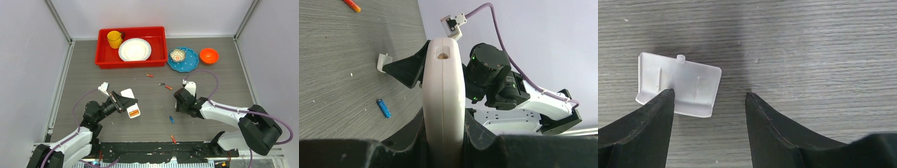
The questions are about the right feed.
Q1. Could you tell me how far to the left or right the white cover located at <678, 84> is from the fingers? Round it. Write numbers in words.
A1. left: two centimetres

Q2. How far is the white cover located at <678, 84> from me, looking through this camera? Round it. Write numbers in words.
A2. fourteen centimetres

